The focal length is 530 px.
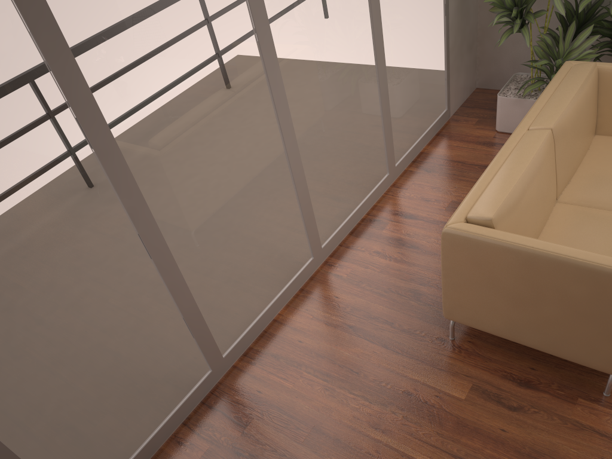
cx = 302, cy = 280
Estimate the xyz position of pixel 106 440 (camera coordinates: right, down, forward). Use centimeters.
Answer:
(-93, 75, 249)

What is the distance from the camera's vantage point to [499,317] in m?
2.58

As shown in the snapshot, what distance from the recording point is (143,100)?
2124 mm

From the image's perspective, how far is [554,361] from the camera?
107 inches

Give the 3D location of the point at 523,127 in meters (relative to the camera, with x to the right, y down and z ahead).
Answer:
(1.20, -0.83, 2.86)

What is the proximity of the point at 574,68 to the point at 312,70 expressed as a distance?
1601mm

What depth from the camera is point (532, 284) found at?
2320 millimetres

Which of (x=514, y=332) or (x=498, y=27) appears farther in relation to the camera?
(x=498, y=27)

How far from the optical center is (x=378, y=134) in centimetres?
371

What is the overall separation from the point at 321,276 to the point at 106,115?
184cm

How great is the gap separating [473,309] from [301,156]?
1294 millimetres

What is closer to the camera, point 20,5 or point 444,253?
point 20,5

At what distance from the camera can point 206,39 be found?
90.1 inches

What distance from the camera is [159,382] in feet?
8.75

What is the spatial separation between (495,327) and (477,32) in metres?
3.14

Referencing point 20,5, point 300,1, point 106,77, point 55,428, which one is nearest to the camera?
point 20,5

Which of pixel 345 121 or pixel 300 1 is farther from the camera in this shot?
pixel 345 121

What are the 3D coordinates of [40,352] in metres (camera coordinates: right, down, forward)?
(-1.03, 0.28, 2.08)

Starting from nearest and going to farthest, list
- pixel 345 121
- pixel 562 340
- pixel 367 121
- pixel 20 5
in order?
pixel 20 5, pixel 562 340, pixel 345 121, pixel 367 121

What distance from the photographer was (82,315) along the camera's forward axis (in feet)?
7.18

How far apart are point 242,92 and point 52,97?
3.15 feet

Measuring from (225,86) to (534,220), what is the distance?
1.65 m

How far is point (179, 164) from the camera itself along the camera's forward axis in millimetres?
2365
